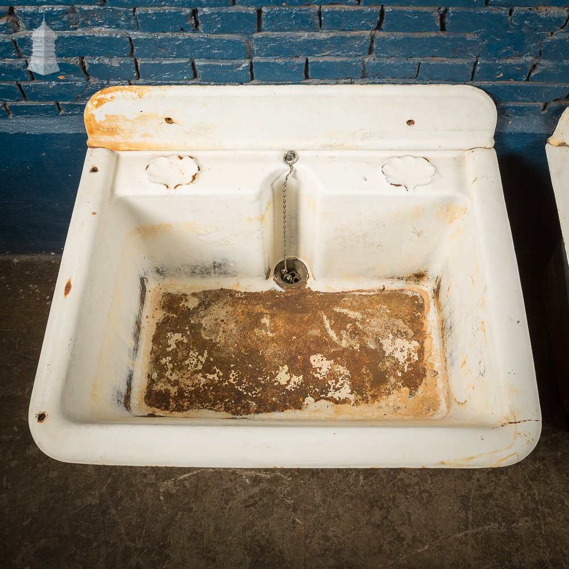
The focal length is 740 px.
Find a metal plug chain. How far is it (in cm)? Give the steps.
Location: (288, 163)
Opposite edges: (285, 280), (288, 150)
Apparent size = √((288 - 285)² + (280 - 150)²) = 130 px
True size ≈ 23.0 cm
Distance from the camera = focal length × true size / apparent size = 740 × 23.0 / 130 = 130.9 cm
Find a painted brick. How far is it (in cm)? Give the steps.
Location: (189, 46)
Opposite edges: (133, 44), (247, 48)
Apparent size = √((247 - 133)² + (48 - 44)²) = 114 px
True size ≈ 19.4 cm
Distance from the camera = focal length × true size / apparent size = 740 × 19.4 / 114 = 125.9 cm
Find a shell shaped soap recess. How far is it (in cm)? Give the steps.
Location: (173, 170)
Opposite edges: (146, 171), (199, 170)
Apparent size = √((199 - 146)² + (171 - 170)²) = 53 px
True size ≈ 9.4 cm
Distance from the camera = focal length × true size / apparent size = 740 × 9.4 / 53 = 131.2 cm
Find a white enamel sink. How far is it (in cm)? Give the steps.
Location: (271, 348)
Opposite edges: (56, 290), (517, 276)
Apparent size = √((517 - 56)² + (290 - 276)²) = 461 px
True size ≈ 81.8 cm
Distance from the camera = focal length × true size / apparent size = 740 × 81.8 / 461 = 131.3 cm
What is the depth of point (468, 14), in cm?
120.3
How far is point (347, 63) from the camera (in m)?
1.275
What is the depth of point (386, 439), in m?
1.088
